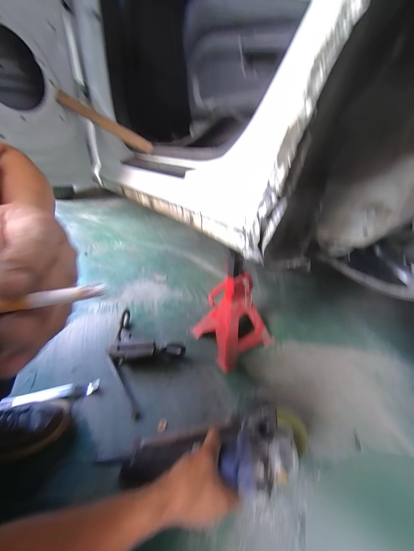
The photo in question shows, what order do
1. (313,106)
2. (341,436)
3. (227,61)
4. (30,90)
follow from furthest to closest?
(30,90) > (227,61) > (341,436) > (313,106)

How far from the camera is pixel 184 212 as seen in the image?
51.5cm

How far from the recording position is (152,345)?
61.8cm

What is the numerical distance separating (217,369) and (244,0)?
0.915 m

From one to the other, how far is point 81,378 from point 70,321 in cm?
25.0

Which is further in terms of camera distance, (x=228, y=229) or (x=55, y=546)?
(x=228, y=229)

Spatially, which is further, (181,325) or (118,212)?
(118,212)

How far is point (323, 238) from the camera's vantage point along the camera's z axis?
0.432 m

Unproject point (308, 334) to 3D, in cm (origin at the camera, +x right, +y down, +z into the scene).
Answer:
(35.3, 20.4, 76.6)

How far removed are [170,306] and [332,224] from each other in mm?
601

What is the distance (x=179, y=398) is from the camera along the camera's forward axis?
21.75 inches

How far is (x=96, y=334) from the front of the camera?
28.64 inches

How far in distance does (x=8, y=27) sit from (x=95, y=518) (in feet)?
3.180

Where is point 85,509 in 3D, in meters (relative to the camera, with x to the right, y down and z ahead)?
(-0.145, 0.280, 0.263)

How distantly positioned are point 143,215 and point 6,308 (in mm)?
1773

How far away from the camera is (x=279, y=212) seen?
257 mm

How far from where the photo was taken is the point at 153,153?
0.693m

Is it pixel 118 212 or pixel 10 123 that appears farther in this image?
pixel 118 212

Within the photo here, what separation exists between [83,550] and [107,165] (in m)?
1.000

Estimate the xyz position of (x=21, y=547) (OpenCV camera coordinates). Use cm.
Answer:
(-18.9, 27.7, 22.5)

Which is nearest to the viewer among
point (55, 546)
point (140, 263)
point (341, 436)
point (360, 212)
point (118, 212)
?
point (55, 546)

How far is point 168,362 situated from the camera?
632mm

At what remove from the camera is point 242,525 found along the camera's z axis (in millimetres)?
370
